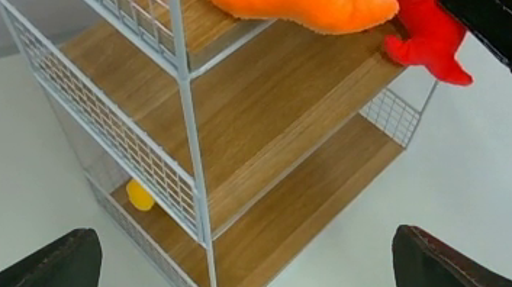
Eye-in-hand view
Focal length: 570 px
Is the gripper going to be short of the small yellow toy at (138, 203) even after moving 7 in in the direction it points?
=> Yes.
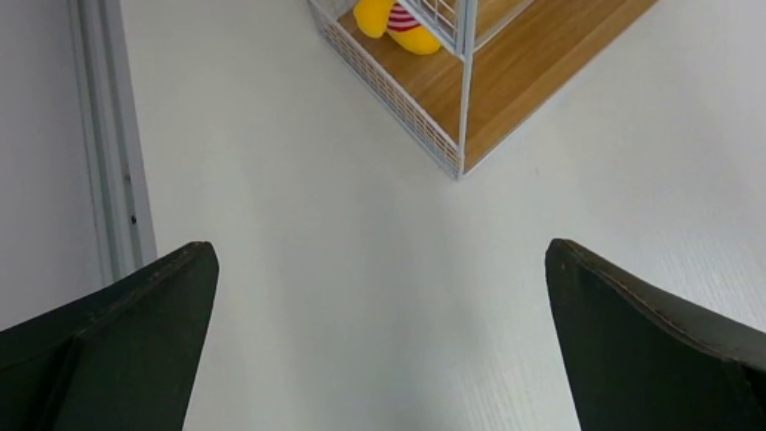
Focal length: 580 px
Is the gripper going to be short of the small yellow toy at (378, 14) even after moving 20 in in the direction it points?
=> No.
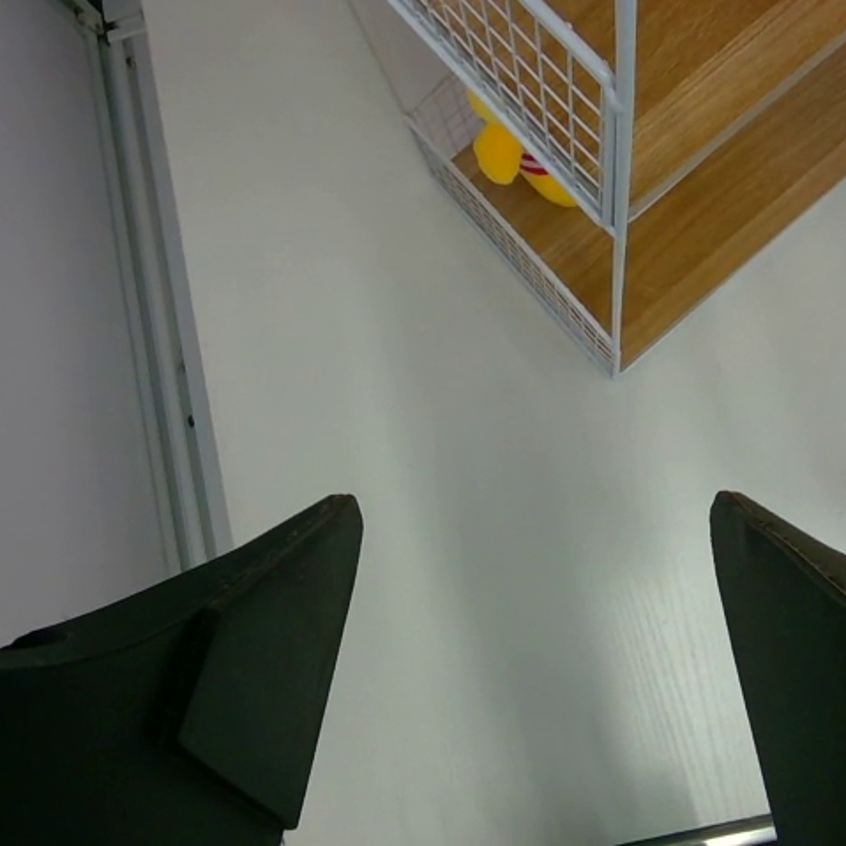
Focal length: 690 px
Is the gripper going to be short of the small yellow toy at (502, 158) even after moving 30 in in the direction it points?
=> No.
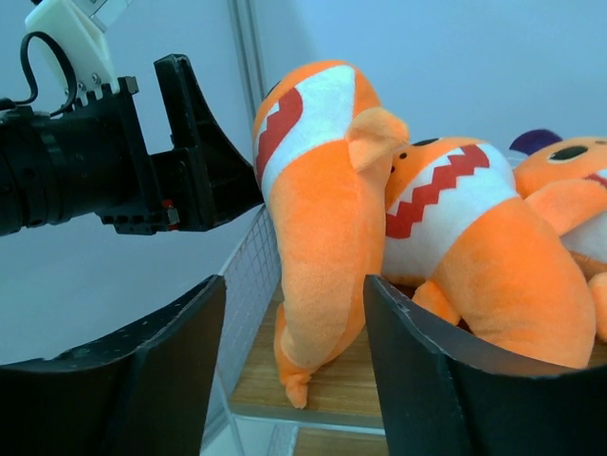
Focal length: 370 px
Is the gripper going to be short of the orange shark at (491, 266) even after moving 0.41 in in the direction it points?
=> Yes.
